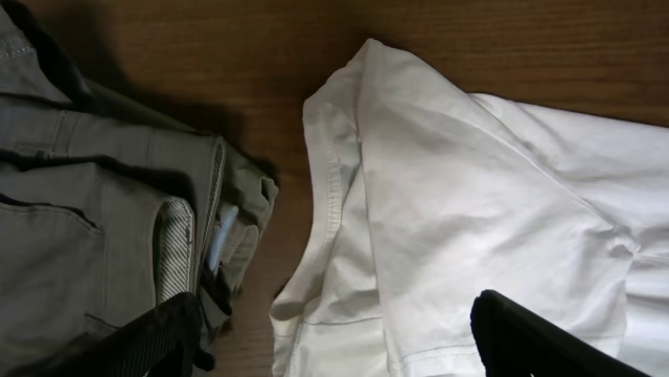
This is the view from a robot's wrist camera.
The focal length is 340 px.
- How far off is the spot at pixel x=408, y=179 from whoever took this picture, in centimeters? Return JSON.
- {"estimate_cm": 25.0}
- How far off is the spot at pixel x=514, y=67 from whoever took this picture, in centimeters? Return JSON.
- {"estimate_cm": 27.2}
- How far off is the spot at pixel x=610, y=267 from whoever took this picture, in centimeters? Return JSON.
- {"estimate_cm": 24.7}
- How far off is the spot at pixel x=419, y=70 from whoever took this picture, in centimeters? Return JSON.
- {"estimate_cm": 25.5}
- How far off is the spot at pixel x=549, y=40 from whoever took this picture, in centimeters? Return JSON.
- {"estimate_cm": 27.4}
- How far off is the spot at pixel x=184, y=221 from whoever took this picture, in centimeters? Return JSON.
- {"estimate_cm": 20.9}
